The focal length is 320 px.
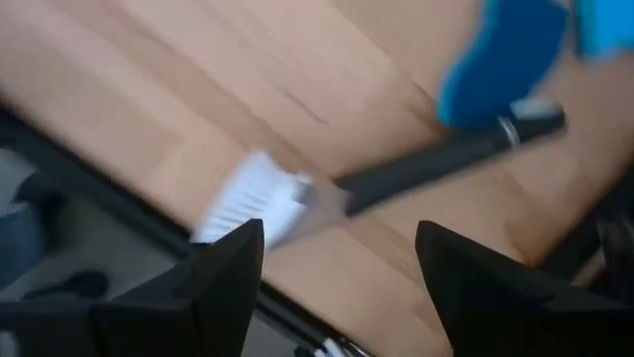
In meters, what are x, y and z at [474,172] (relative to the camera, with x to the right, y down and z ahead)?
(0.125, -0.005, 0.255)

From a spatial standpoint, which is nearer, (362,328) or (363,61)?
(363,61)

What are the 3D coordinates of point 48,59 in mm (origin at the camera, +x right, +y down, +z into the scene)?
(-172, -76, 204)

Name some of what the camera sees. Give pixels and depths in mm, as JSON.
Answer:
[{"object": "wooden table", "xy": [149, 109], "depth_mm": 217}, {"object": "flat blue sponge", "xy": [500, 64], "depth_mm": 238}]

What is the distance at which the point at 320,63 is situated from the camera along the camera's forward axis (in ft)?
0.746

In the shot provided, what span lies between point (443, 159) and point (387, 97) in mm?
60

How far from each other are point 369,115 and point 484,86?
9.1 cm

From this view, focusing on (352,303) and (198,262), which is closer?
(198,262)

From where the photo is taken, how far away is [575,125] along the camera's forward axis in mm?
256

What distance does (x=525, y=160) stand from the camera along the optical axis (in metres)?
0.258

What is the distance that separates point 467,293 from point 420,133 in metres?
0.181

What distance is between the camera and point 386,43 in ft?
0.752

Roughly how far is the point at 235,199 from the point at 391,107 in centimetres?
13.3

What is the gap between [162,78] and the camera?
21.4 centimetres

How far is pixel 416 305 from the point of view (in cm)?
27.5

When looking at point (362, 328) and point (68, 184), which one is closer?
point (68, 184)

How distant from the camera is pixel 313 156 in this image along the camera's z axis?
0.239m

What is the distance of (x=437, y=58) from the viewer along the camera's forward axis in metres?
0.235
